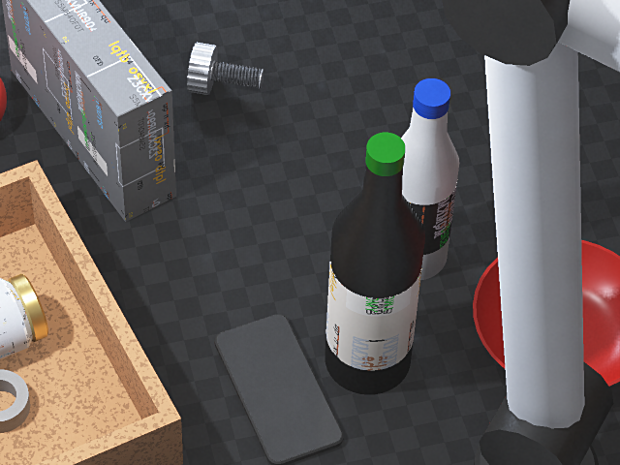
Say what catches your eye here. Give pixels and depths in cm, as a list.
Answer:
- jar [19,316]: 184.0 cm
- box [97,97]: 187.5 cm

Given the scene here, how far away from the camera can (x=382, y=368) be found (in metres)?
1.841

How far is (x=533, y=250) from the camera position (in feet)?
5.011

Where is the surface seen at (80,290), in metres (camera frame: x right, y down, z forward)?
(-0.201, 0.051, 1.884)

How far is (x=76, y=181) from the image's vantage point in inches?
78.79

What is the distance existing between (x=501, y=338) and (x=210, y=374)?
25.8cm

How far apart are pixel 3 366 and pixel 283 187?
0.317 meters

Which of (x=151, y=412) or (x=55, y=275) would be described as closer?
(x=151, y=412)

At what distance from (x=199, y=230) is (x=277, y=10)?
0.917 ft

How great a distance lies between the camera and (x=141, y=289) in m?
1.932

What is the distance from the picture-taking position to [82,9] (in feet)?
6.300

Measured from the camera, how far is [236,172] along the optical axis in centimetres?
201.2

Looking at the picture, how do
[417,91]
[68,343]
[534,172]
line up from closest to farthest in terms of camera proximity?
[534,172] → [417,91] → [68,343]

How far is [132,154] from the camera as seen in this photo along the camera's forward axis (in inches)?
74.92

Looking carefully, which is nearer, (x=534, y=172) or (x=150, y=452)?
(x=534, y=172)

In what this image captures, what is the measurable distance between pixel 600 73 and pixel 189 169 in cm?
41.6

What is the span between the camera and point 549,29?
132.4cm

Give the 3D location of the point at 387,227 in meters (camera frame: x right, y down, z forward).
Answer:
(0.062, -0.004, 1.701)
